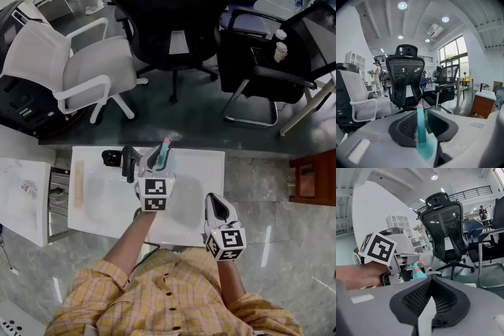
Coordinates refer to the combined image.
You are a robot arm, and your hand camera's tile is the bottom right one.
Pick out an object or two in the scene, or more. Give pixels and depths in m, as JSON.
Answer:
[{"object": "bottle", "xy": [419, 273], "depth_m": 0.283}]

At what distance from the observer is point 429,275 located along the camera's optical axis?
1.068 m

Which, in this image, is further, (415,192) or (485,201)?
(415,192)

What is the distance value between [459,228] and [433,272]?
2.590ft

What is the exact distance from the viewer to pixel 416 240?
2.678 m

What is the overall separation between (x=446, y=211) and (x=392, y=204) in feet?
10.125

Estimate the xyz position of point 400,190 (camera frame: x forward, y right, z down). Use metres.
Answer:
(4.451, -2.021, -5.269)

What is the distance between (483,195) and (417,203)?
554.1 centimetres

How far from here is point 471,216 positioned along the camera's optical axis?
12.468 feet

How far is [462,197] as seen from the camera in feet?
10.772

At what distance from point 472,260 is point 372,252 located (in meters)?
0.671

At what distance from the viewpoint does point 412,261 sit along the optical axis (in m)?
0.241

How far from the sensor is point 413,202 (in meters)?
5.245

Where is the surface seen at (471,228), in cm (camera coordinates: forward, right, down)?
(100.7, 100.6, -44.4)

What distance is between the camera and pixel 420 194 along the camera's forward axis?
458.7 cm

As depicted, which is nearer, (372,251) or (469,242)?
(372,251)

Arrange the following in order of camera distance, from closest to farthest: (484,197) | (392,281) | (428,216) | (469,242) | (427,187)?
(392,281), (428,216), (469,242), (484,197), (427,187)

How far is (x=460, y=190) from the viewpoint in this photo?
308.7 cm
